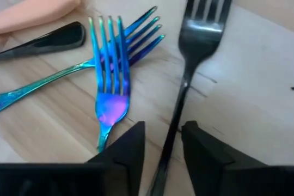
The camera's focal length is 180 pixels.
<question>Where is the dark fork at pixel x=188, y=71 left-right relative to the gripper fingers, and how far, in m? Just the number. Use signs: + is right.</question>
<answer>+0.013</answer>
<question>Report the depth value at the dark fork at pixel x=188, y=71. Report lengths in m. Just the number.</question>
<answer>0.097</answer>
